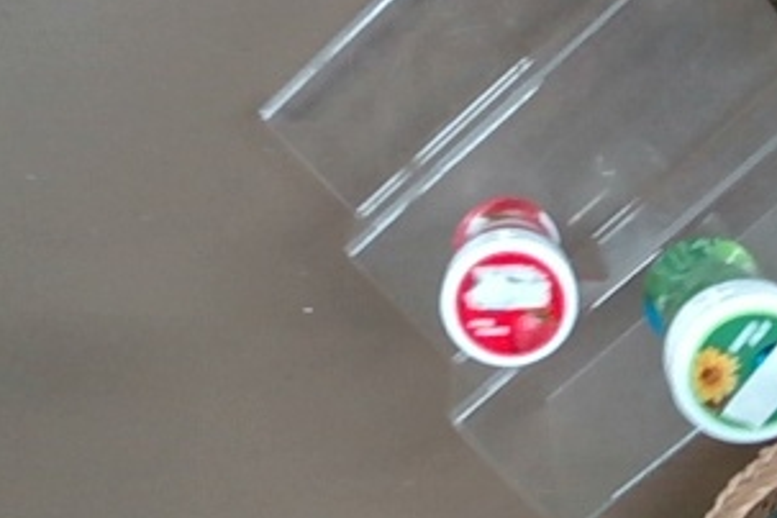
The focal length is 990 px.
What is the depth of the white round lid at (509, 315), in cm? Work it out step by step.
Actual size ≈ 5.6 cm
Endpoints: (509, 229), (509, 365)
Size in pixels = 365 − 229 = 136 px
Depth = focal length × actual size ÷ size in pixels = 990 × 5.6 ÷ 136 = 40.8 cm
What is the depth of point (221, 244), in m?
0.572
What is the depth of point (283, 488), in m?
0.606
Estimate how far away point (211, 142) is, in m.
0.559
